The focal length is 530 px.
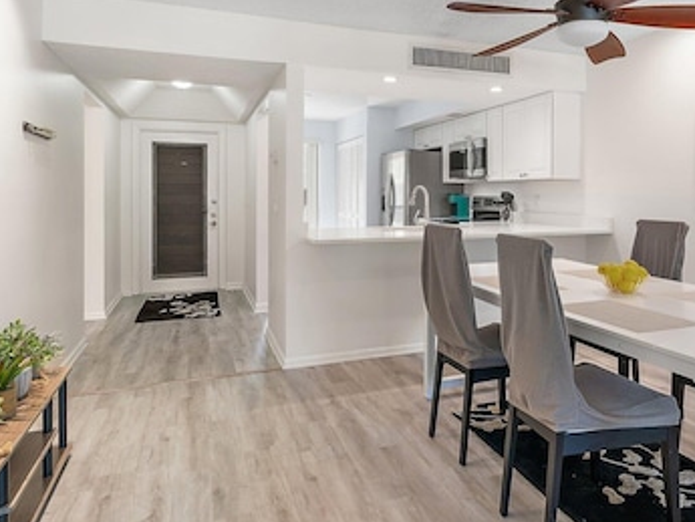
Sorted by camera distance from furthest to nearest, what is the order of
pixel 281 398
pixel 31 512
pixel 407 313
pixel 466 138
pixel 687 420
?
pixel 466 138
pixel 407 313
pixel 281 398
pixel 687 420
pixel 31 512

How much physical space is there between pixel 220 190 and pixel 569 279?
4967 mm

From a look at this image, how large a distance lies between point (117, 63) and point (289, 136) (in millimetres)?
1270

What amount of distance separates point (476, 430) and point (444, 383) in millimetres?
668

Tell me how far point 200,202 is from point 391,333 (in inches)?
145

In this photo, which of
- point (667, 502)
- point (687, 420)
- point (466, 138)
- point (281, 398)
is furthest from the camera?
point (466, 138)

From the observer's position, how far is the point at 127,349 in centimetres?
448

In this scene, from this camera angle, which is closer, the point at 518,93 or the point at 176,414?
the point at 176,414

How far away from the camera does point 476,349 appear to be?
2452 mm

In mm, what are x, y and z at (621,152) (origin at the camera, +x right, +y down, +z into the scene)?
(2228, -881, 4014)

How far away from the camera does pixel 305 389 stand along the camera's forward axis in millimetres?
3487

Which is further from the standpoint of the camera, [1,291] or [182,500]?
[1,291]

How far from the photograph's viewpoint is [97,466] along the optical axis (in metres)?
2.66

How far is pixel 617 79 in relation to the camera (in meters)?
3.98

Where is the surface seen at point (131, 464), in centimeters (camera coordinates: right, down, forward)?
(-94, 89, 267)

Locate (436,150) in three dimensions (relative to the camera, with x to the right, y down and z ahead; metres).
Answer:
(1.10, -1.36, 6.27)

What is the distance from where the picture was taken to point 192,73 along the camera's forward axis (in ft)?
13.2

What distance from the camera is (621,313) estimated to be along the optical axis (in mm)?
1939

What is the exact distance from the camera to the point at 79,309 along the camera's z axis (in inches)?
173

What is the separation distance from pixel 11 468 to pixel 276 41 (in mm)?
2764

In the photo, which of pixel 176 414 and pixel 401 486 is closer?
pixel 401 486

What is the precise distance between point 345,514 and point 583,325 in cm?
115

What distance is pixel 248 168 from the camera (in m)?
6.54
